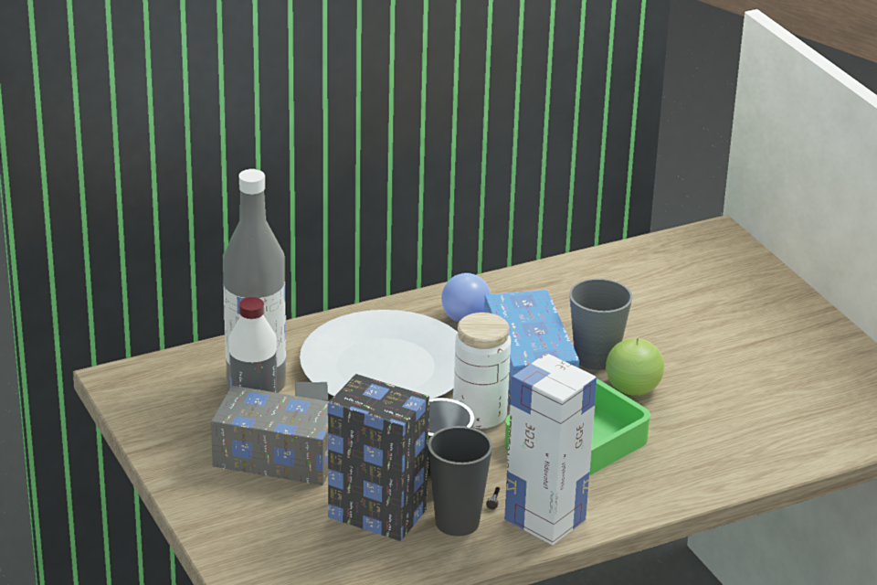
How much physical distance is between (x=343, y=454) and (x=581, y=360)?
45.8 centimetres

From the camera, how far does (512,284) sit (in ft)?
10.070

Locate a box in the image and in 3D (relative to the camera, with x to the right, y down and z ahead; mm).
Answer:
(549, 448), at (125, 176, 2527)

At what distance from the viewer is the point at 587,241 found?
346.5 centimetres

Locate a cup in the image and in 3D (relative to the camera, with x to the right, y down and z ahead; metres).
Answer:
(598, 319), at (0.204, 0.034, 2.845)

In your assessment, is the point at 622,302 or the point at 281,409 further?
the point at 622,302

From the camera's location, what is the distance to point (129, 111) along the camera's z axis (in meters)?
2.982

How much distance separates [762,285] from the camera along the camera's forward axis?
3084 mm

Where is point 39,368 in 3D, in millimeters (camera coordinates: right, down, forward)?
(-557, 106, 3124)

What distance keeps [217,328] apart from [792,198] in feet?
2.752

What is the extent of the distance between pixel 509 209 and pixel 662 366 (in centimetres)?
60.1

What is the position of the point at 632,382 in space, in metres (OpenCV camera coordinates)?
(0.244, 0.113, 2.815)

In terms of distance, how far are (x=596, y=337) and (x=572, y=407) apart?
0.370m

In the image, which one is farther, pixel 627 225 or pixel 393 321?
pixel 627 225

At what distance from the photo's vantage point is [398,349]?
2.920m

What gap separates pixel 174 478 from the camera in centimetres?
268.0

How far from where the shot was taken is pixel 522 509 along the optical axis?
260.1 cm

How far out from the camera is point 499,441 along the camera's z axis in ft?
9.060

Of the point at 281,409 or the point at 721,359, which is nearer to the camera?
the point at 281,409
